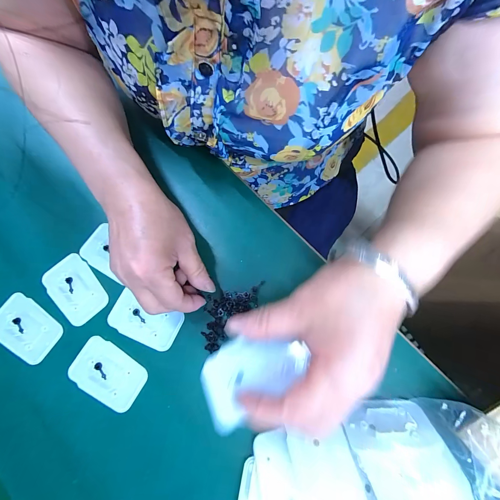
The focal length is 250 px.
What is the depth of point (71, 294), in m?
0.257
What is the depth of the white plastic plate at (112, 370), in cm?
24.0
